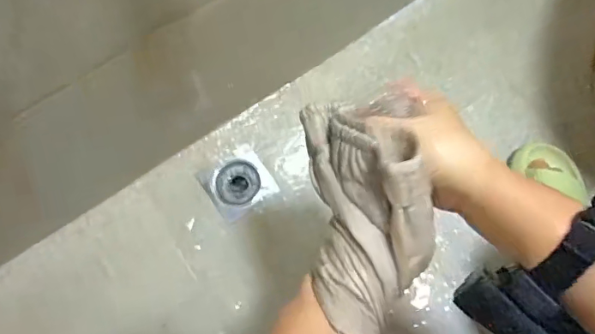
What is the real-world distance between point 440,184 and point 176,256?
502 millimetres

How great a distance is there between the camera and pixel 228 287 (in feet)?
2.409

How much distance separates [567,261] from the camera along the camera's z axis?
11.92 inches

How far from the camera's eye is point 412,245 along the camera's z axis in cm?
34.4

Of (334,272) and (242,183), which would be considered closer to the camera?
(334,272)

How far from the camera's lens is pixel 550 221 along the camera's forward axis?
31.0cm

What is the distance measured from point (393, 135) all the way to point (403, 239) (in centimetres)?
7.3

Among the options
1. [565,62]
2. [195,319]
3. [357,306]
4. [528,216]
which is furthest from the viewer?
[565,62]

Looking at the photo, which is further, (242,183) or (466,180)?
(242,183)

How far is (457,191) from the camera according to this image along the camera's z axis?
0.346 meters

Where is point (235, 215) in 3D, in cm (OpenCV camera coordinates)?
(-9.7, 7.6, 76.1)

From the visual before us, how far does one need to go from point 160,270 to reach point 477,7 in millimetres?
685

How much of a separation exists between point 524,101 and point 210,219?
558 mm

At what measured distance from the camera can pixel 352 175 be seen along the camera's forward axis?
0.361m

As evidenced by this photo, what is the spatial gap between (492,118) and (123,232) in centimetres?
62.7

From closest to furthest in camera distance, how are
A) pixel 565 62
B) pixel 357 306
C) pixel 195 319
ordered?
pixel 357 306 < pixel 195 319 < pixel 565 62

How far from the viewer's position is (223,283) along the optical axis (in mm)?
736

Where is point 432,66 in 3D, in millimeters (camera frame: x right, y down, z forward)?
(231, -172, 834)

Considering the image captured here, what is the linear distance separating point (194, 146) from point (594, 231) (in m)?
0.612

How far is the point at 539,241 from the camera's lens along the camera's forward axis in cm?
31.2

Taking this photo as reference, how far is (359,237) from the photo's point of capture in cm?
35.9

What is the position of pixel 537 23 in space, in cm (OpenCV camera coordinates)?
(41.1, -24.6, 83.4)

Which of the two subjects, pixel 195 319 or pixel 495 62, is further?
pixel 495 62
